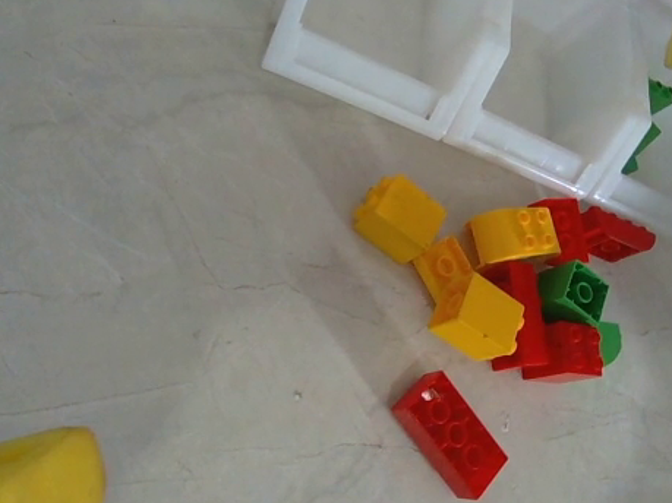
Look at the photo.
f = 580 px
The yellow brick near (400, 220): how wide?
46 millimeters
Could you tell me the width of the green brick near (573, 293)?
44 millimeters
For the log: distance between the yellow brick near (400, 220) and the green brick near (573, 293)?
126 millimeters
